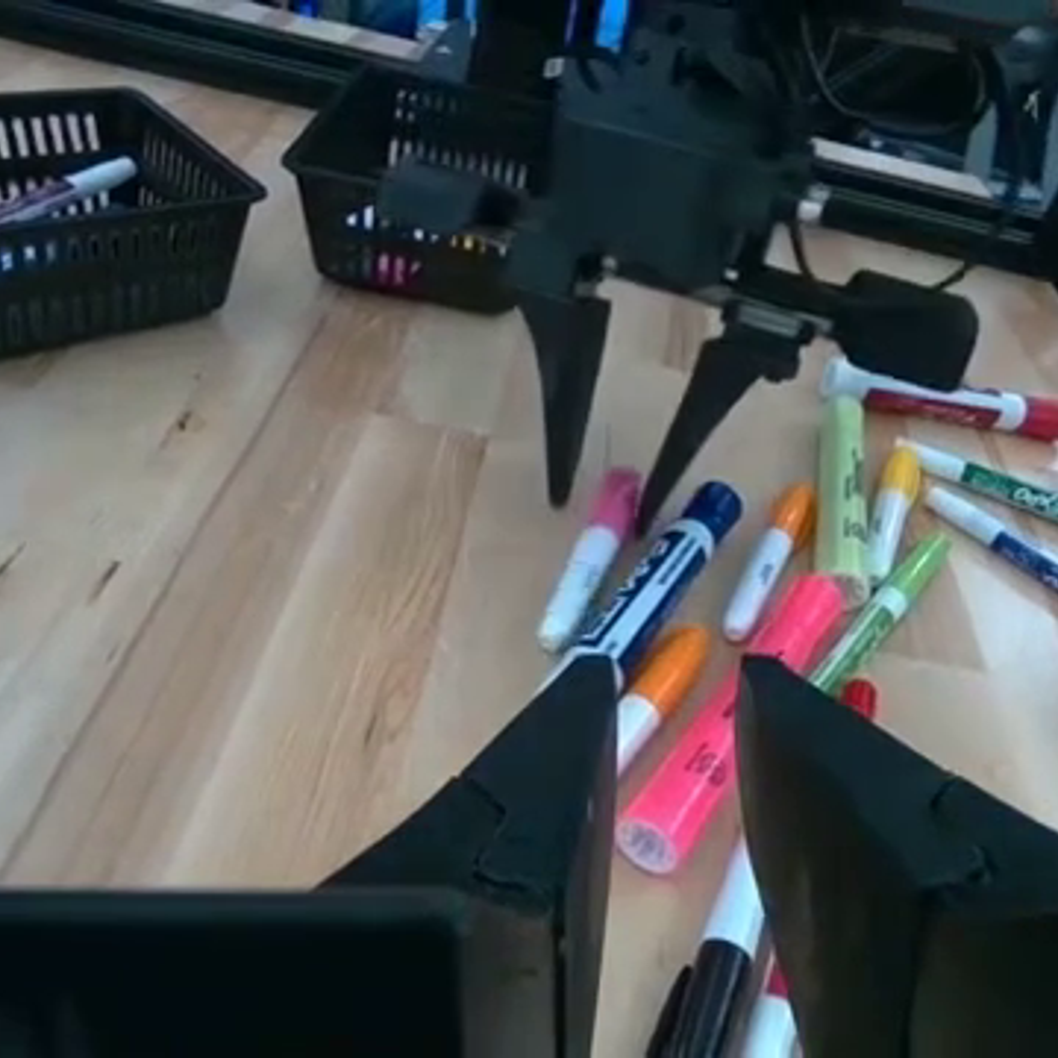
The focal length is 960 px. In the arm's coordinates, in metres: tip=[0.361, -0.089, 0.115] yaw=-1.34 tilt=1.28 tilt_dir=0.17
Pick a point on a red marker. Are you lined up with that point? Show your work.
Red marker: at (1035, 415)
Going straight down, the gripper lands: below the image
Gap right in the image ≈ 0.210 m
Gap up in the image ≈ 0.299 m
Image right, in the arm's axes = (cos(yaw), sin(yaw)) = (cos(-1.34), sin(-1.34)) = (0.229, -0.973)
Image up, in the arm's axes = (-sin(yaw), cos(yaw)) = (0.973, 0.229)
Move = gap right × image right + gap up × image up = 0.210 × (0.229, -0.973) + 0.299 × (0.973, 0.229) = (0.339, -0.136) m
New position = tip + move = (0.361, -0.089) + (0.339, -0.136) = (0.700, -0.225) m
Length of the move = √(0.339² + (-0.136)²) = 0.365 m
Lined up (within 0.02 m)? 0.365 ≥ 0.02, so no
